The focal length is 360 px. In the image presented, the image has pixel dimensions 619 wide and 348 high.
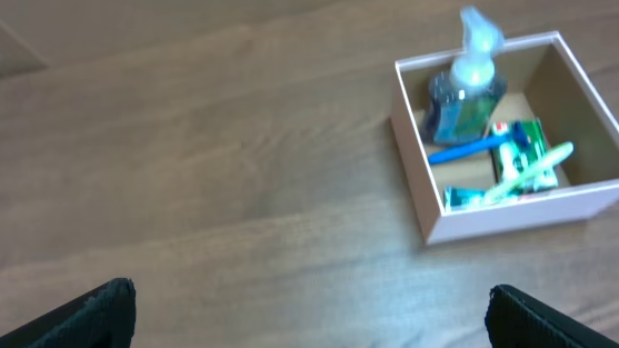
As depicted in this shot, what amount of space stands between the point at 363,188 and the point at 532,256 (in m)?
0.201

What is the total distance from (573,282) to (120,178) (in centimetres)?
58.0

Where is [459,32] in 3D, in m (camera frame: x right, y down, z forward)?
(0.232, -0.218, 0.550)

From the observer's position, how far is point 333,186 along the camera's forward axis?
0.465 meters

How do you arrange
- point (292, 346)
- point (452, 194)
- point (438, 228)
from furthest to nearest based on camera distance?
point (452, 194) > point (292, 346) > point (438, 228)

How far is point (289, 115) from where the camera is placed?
1.730 feet

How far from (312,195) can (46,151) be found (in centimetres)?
43.5

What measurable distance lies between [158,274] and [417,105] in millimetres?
396

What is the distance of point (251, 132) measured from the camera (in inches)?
20.57

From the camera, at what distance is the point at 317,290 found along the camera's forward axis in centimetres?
41.0

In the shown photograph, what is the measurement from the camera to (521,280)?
38.2 cm

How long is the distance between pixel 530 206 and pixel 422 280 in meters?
0.136

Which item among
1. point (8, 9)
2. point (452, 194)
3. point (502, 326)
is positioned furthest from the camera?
point (8, 9)

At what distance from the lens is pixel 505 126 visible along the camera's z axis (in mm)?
439

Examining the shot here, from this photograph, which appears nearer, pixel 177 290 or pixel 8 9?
pixel 177 290

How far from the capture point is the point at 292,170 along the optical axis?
19.07 inches

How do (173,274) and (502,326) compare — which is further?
(173,274)

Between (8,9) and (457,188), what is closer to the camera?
(457,188)

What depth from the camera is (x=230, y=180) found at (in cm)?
49.1

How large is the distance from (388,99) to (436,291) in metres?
0.266

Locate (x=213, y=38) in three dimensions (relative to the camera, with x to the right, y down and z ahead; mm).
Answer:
(-167, -237, 627)

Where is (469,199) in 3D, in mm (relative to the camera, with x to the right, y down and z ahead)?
(187, 30, 418)

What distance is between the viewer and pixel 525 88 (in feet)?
1.561
